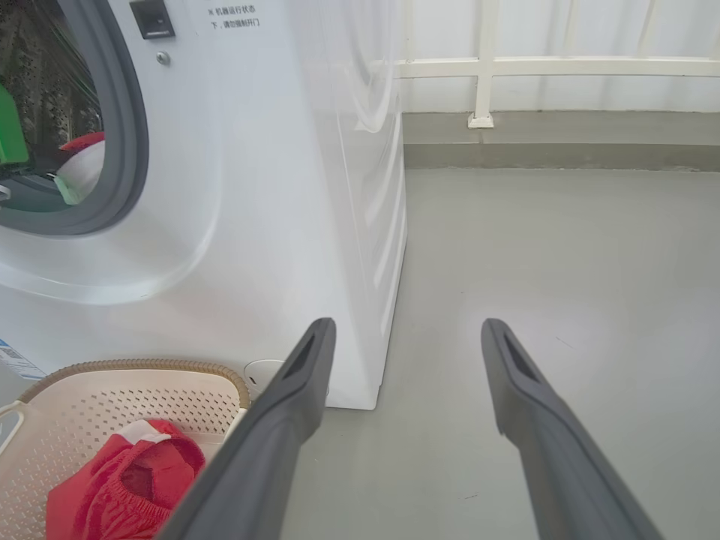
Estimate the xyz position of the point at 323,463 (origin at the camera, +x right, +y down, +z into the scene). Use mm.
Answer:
(-45, 243, 467)

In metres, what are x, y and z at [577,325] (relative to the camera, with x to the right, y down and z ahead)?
(0.350, 0.091, 0.562)

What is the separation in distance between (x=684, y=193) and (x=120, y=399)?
119.0 cm

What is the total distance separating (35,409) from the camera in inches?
17.98

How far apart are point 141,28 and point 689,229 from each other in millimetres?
952

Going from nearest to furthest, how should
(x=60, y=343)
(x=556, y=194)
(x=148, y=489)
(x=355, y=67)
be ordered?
(x=355, y=67) < (x=148, y=489) < (x=60, y=343) < (x=556, y=194)

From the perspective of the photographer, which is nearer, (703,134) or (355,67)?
(355,67)

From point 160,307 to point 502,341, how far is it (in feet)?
1.326

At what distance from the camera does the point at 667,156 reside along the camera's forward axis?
3.036ft

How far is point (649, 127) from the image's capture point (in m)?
0.995

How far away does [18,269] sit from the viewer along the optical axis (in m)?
0.441

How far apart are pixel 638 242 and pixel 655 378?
0.340m

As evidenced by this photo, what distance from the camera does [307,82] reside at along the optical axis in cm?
22.3

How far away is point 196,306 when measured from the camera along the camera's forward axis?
39.4 cm

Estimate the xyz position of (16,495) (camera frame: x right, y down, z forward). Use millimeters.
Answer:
(-384, 253, 424)

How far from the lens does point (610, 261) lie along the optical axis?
26.14 inches

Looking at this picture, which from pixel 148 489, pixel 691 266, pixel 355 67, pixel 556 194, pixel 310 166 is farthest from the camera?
pixel 556 194

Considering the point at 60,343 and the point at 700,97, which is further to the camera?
the point at 700,97

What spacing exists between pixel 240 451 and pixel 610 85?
138.3 cm

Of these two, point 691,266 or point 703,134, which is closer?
point 691,266

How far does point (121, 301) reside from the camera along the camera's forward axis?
419 mm

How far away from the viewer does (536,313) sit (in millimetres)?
595

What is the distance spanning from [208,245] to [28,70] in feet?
1.561
